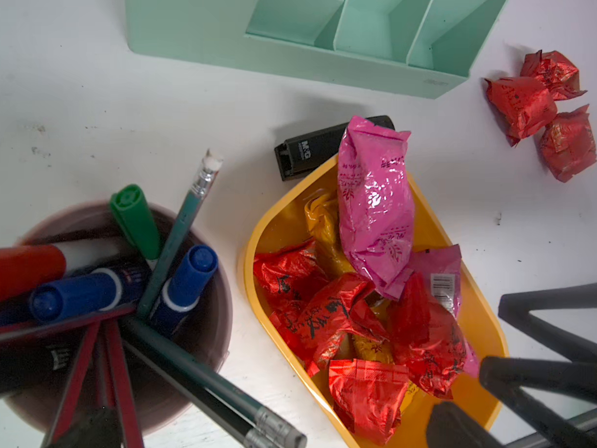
Do you know how far the fingertips are from the red sachet near x=368, y=384, in metres? Number only.
=> 0.16
Determine whether the smooth plastic storage box near x=374, y=16 is positioned to the right of the gripper in the frame.
=> yes
Approach-axis distance from fingertips to the smooth plastic storage box near x=374, y=16, please. [metres] Number only.
=> 0.32
Up or down from the gripper's aim in the wrist cam: how far to the smooth plastic storage box near x=374, y=16, in metres?
=> up by 0.12
